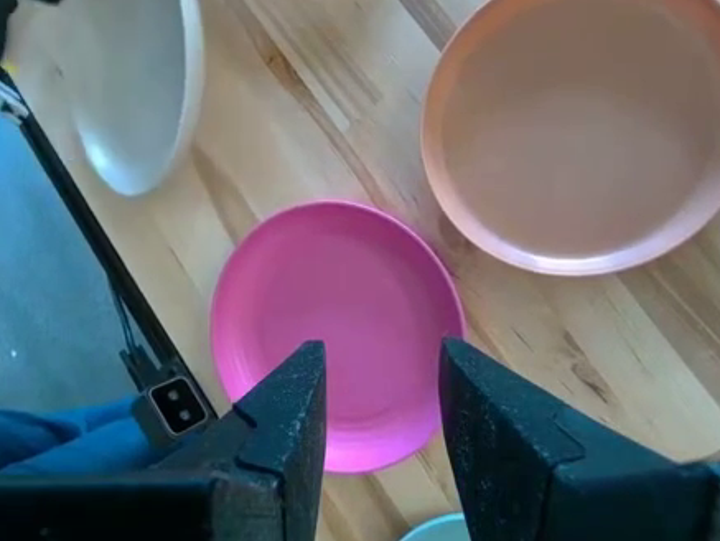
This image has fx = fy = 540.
Where along the depth axis is the spot at pixel 106,218, counting from the camera?
[a] 473 mm [b] 258 mm

a

Need the farther of the spot at pixel 651,164 and the spot at pixel 28,371 from the camera.
[a] the spot at pixel 28,371 [b] the spot at pixel 651,164

a

Identify whichever of the spot at pixel 175,355 and the spot at pixel 556,129 lies farther from the camera.
[a] the spot at pixel 556,129 [b] the spot at pixel 175,355

b

Need the closer of the spot at pixel 491,442 and the spot at pixel 630,249 to the camera.
[a] the spot at pixel 630,249 [b] the spot at pixel 491,442

b

